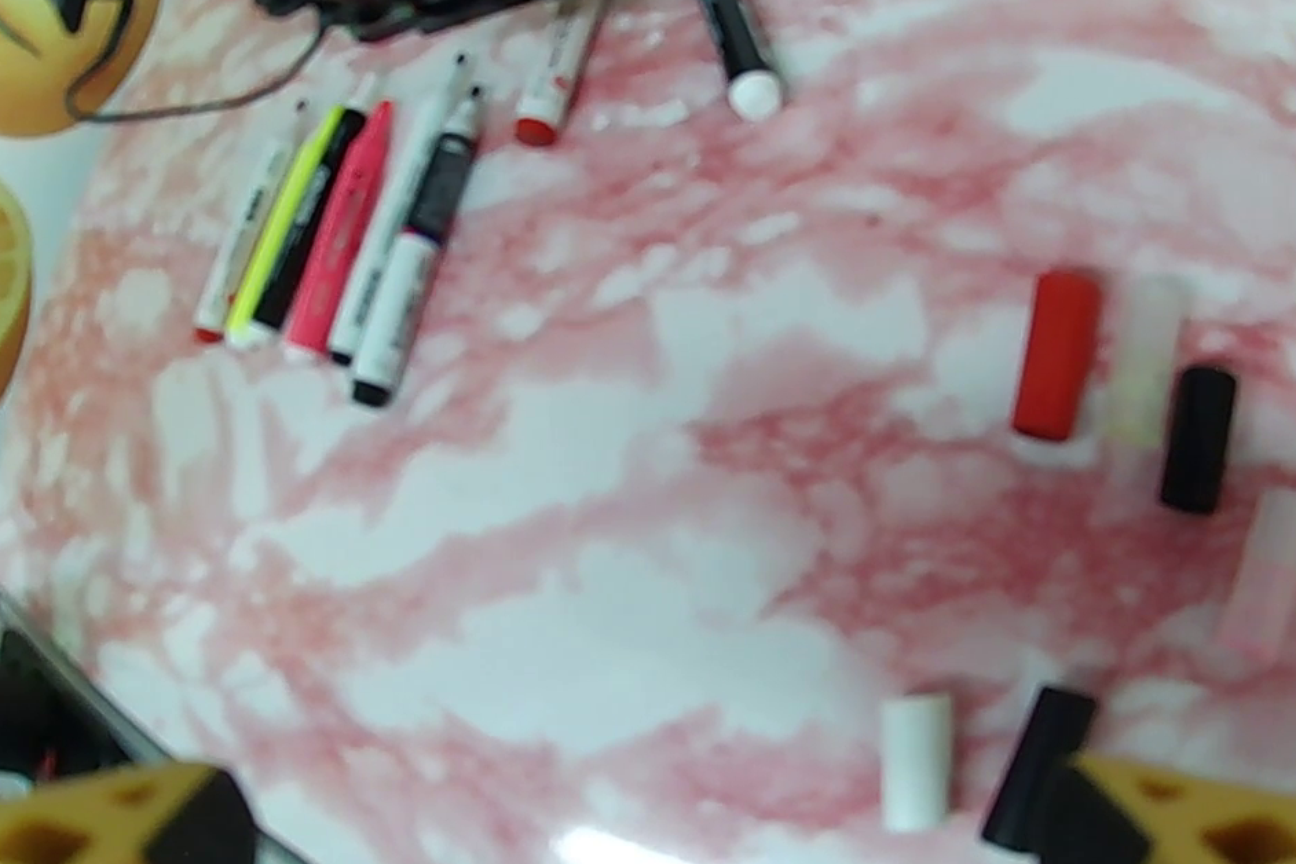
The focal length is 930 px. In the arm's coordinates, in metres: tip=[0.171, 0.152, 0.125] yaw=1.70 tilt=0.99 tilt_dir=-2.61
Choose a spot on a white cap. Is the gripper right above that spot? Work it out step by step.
White cap: at (758, 98)
Going straight down, the gripper lands at: (930, 786)
Error right in the image: about -0.029 m
Error up in the image: about 0.196 m
Image right, in the arm's axes = (cos(yaw), sin(yaw)) = (cos(1.70), sin(1.70)) = (-0.129, 0.992)
Image up, in the arm's axes = (-sin(yaw), cos(yaw)) = (-0.992, -0.129)
Move = error right * image right + error up * image up = -0.029 * (-0.129, 0.992) + 0.196 * (-0.992, -0.129) = (-0.191, -0.054) m
New position = tip + move = (0.171, 0.152) + (-0.191, -0.054) = (-0.020, 0.098) m
Distance to move = sqrt((-0.191)^2 + (-0.054)^2) = 0.198 m
Lined up (within 0.02 m)? 0.198 >= 0.02, so no
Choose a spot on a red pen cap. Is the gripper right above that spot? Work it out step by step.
Red pen cap: at (1064, 307)
Going straight down, the gripper lands at: (930, 786)
Error right in the image: about 0.045 m
Error up in the image: about 0.103 m
Image right, in the arm's axes = (cos(yaw), sin(yaw)) = (cos(1.70), sin(1.70)) = (-0.129, 0.992)
Image up, in the arm's axes = (-sin(yaw), cos(yaw)) = (-0.992, -0.129)
Move = error right * image right + error up * image up = 0.045 * (-0.129, 0.992) + 0.103 * (-0.992, -0.129) = (-0.108, 0.031) m
New position = tip + move = (0.171, 0.152) + (-0.108, 0.031) = (0.063, 0.183) m
Distance to move = sqrt((-0.108)^2 + 0.031^2) = 0.112 m
Lined up (within 0.02 m)? 0.112 >= 0.02, so no
